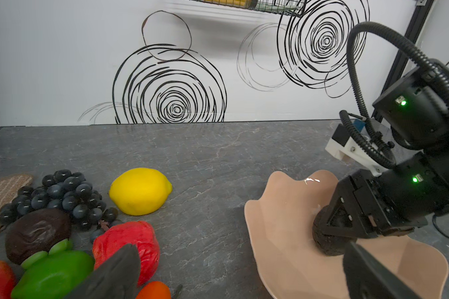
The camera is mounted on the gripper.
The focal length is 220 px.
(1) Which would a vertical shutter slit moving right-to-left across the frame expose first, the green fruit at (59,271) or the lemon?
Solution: the lemon
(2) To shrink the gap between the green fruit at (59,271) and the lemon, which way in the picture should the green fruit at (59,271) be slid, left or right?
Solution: right
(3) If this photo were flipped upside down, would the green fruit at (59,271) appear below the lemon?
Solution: no
